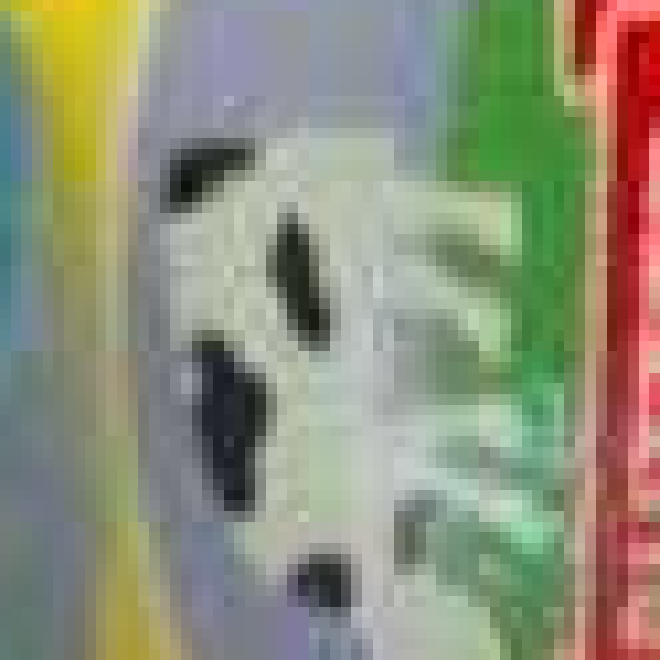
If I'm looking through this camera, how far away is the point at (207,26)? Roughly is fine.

~6 centimeters

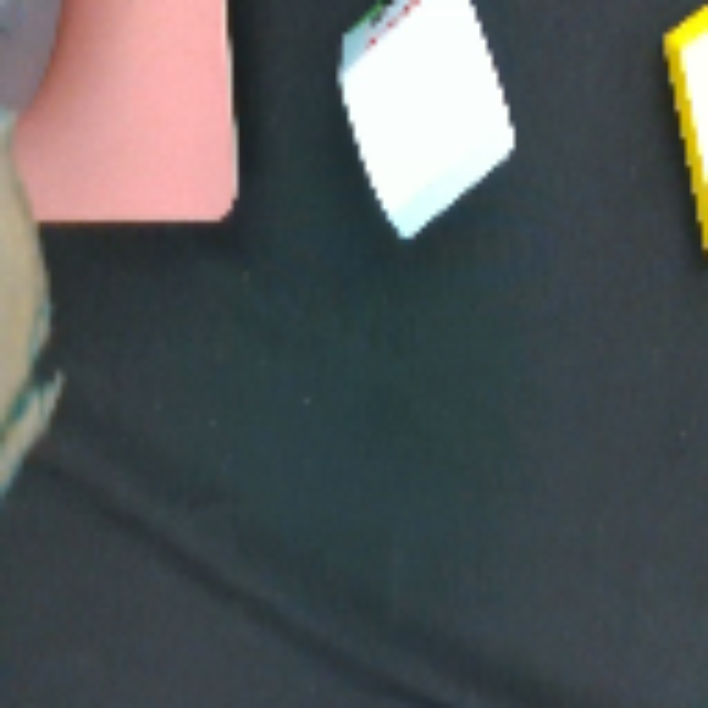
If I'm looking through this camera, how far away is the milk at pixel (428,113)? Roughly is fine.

~25 centimeters

